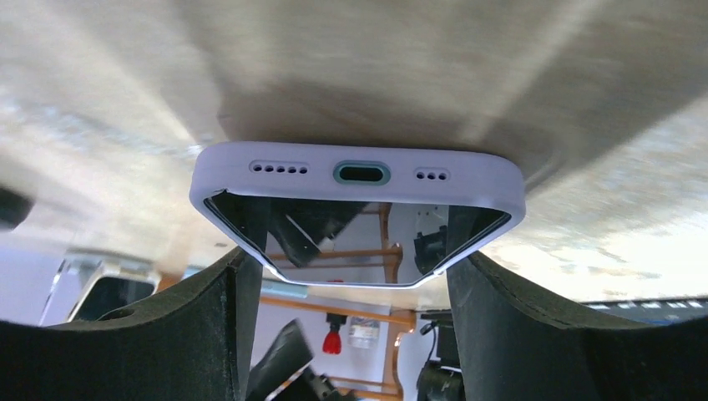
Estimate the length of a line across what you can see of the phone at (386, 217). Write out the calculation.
Actual span ≈ 7.0 cm
Endpoints: (198, 209), (516, 224)
Apparent span = √((516 - 198)² + (224 - 209)²) = 318 px
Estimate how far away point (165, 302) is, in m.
0.080
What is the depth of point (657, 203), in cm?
9.0
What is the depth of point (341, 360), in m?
0.703
